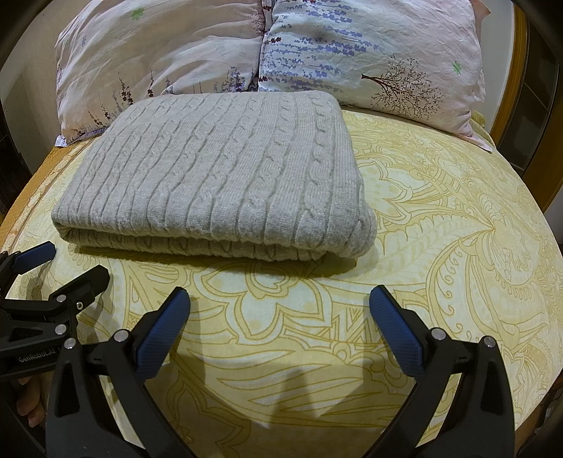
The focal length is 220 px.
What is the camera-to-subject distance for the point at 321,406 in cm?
7.8

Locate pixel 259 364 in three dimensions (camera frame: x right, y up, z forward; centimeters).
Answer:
(-1.0, -6.7, 9.3)

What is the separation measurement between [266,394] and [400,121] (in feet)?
1.232

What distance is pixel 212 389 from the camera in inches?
3.25

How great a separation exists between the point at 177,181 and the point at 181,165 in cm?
1.6

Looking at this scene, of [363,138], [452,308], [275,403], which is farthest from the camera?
[363,138]

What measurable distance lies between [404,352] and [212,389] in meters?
0.091

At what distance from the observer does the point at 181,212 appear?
101mm

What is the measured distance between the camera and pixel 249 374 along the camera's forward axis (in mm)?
89

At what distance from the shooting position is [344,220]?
0.317 ft

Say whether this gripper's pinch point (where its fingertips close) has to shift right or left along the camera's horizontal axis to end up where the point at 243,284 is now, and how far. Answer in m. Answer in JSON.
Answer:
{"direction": "left", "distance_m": 0.022}

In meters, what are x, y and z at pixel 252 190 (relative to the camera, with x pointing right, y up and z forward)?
(-0.014, 0.020, 0.105)

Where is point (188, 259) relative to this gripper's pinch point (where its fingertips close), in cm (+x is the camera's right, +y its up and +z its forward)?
(-6.0, 1.7, 0.1)

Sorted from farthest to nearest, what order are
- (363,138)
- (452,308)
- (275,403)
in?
(363,138), (452,308), (275,403)

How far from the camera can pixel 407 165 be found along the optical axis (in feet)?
0.648

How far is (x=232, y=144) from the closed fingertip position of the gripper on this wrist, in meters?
0.098

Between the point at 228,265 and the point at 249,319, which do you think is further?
the point at 228,265

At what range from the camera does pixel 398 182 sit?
0.586ft

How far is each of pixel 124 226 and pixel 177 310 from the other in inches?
2.38

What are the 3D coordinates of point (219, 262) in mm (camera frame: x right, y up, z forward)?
(-38, -20, 130)

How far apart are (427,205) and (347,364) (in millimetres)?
150

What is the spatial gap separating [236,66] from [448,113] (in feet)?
1.152

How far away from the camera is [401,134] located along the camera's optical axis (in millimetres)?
246

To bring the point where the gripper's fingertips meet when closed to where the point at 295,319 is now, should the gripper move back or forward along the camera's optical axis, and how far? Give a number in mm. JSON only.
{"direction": "back", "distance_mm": 21}

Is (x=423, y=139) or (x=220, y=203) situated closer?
(x=220, y=203)

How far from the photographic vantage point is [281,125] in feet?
0.490

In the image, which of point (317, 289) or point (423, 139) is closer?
point (317, 289)
